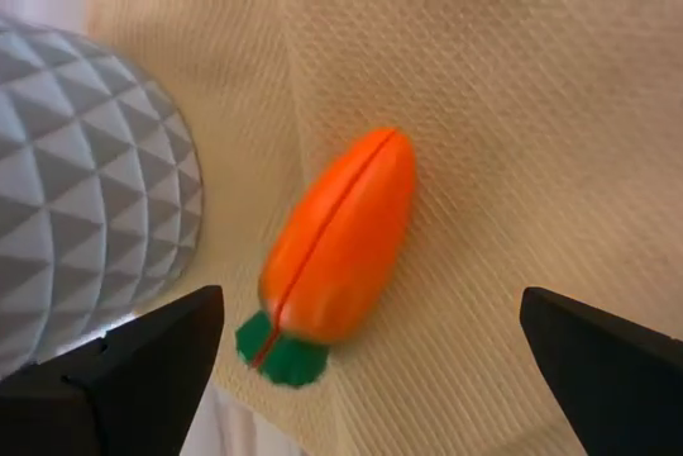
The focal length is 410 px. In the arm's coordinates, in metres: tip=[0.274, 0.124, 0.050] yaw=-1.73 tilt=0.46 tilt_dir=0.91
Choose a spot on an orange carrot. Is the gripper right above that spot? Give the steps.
Orange carrot: pixel (334, 253)
Where the gripper would land: (417, 267)
Error right in the picture ~ -0.020 m
Error up in the picture ~ 0.009 m
Picture right, in the arm's axes = (cos(yaw), sin(yaw)) = (cos(-1.73), sin(-1.73)) = (-0.159, -0.987)
Picture up, in the arm's axes = (-sin(yaw), cos(yaw)) = (0.987, -0.159)
Move = error right * picture right + error up * picture up = -0.020 * (-0.159, -0.987) + 0.009 * (0.987, -0.159) = (0.012, 0.018) m
Target = tip + move = (0.274, 0.124) + (0.012, 0.018) = (0.286, 0.142) m
Length of the move = sqrt(0.012**2 + 0.018**2) = 0.022 m
Lined up (within 0.02 m)? 0.022 >= 0.02, so no
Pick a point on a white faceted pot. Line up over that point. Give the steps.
White faceted pot: pixel (43, 190)
Where the gripper would land: (417, 267)
Error right in the picture ~ -0.086 m
Error up in the picture ~ 0.030 m
Picture right, in the arm's axes = (cos(yaw), sin(yaw)) = (cos(-1.73), sin(-1.73)) = (-0.159, -0.987)
Picture up, in the arm's axes = (-sin(yaw), cos(yaw)) = (0.987, -0.159)
Move = error right * picture right + error up * picture up = -0.086 * (-0.159, -0.987) + 0.030 * (0.987, -0.159) = (0.043, 0.080) m
Target = tip + move = (0.274, 0.124) + (0.043, 0.080) = (0.317, 0.204) m
Length of the move = sqrt(0.043**2 + 0.080**2) = 0.091 m
Lined up already (within 0.02 m)? 0.091 >= 0.02, so no
